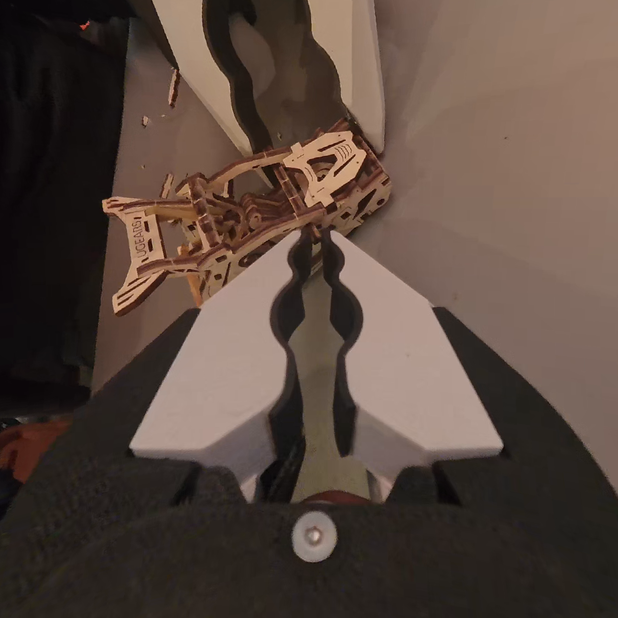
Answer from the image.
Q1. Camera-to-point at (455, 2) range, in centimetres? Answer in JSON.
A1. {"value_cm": 14.3}

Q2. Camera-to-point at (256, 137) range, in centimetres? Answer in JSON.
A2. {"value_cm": 16.4}

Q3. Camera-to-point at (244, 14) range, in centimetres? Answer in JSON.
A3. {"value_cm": 17.8}

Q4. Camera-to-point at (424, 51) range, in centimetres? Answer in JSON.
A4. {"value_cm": 15.0}

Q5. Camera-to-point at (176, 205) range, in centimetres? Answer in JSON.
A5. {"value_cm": 15.6}

